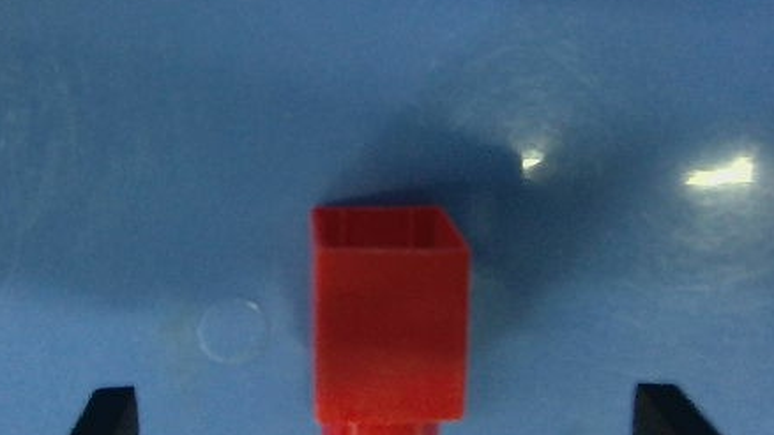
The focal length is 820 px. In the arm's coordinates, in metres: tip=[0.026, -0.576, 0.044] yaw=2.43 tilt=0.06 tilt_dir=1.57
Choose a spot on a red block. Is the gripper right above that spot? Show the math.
Red block: pixel (391, 333)
Going straight down, the gripper lands at: (387, 387)
Error right in the picture ≈ 0.002 m
Error up in the picture ≈ 0.012 m
Picture right, in the arm's axes = (cos(yaw), sin(yaw)) = (cos(2.43), sin(2.43)) = (-0.757, 0.653)
Picture up, in the arm's axes = (-sin(yaw), cos(yaw)) = (-0.653, -0.757)
Move = error right × picture right + error up × picture up = 0.002 × (-0.757, 0.653) + 0.012 × (-0.653, -0.757) = (-0.009, -0.008) m
Goal = tip + move = (0.026, -0.576) + (-0.009, -0.008) = (0.017, -0.584) m
Distance to move = √((-0.009)² + (-0.008)²) = 0.012 m
Lined up (within 0.02 m)? 0.012 < 0.02, so yes
